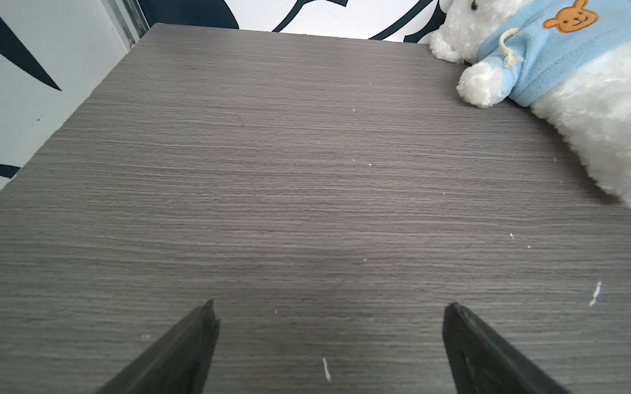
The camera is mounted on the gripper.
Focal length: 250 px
[request] Tell me the depth offset from the point at (571, 352) to the point at (170, 150). Answer in inches. Roughly is fine. Write numbers in words.
[reply] Three inches
[request] What's the camera's distance to the point at (609, 170), in inches? Roughly is fine. Write numbers in words.
[reply] Seven inches
[request] Estimate, in the real 3D scene, the distance from the point at (202, 132) to the point at (198, 284). Answer in inches. Roughly is fine. Write numbers in words.
[reply] Six inches
[request] How far back from the lens is the point at (191, 378), in inches? Roughly is fine. Write numbers in words.
[reply] Four inches
[request] Tell me the distance from the viewpoint to the point at (198, 284). Answer in inches. Roughly is fine. Write numbers in words.
[reply] Six inches
[request] Work out how far the point at (503, 286) is from the camera's viewpoint. Answer in inches. Roughly is fine. Write numbers in words.
[reply] Seven inches
